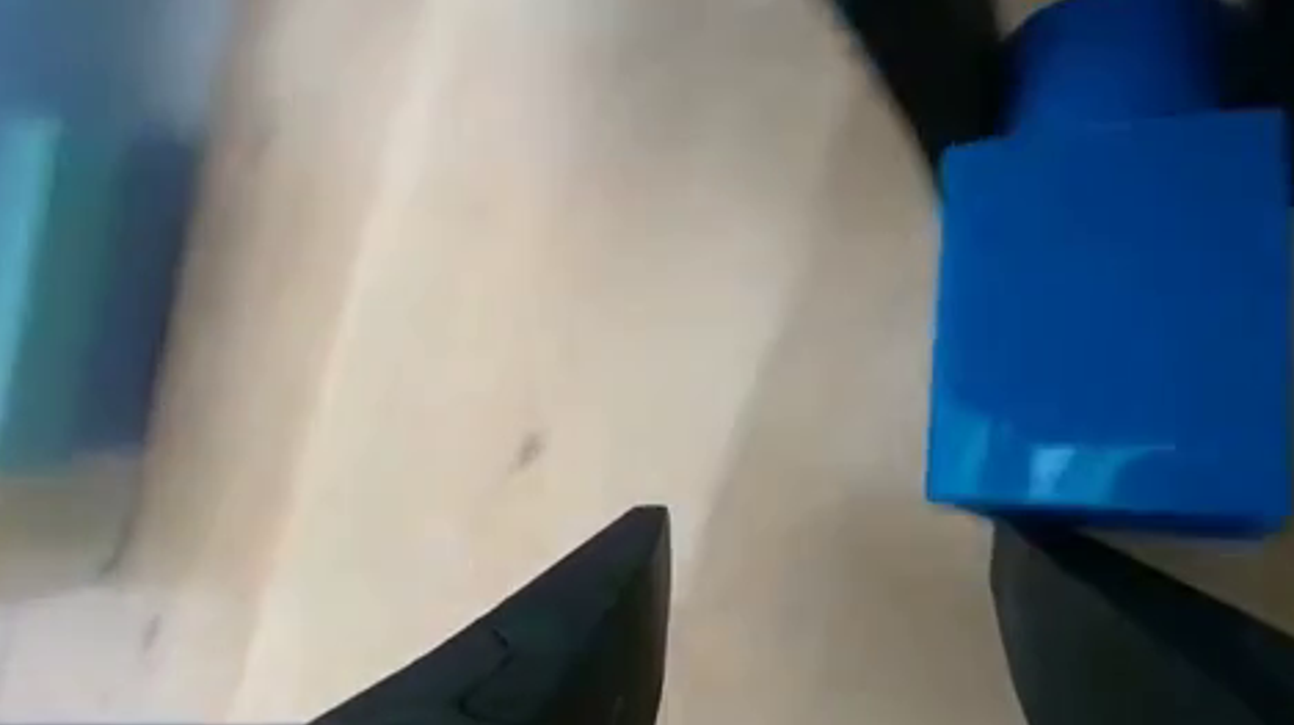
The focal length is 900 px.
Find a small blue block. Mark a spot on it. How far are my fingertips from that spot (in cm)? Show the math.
Where the fingertips would meet: at (824, 558), depth ≈ 11.0 cm
Small blue block: at (1110, 390), depth ≈ 8.3 cm
Ahead = object depth − fingertip depth = 8.3 − 11.0 = -2.7 cm
Right of the fingertips ≈ 2.4 cm
Down from the fingertips ≈ -2.0 cm
Straight-line distance = √(ahead² + right² + down²) = √((-2.7)² + 2.4² + (-2.0)²) = 4.1 cm
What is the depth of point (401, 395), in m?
0.169
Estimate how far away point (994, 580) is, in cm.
10.3
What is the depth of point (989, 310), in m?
0.089
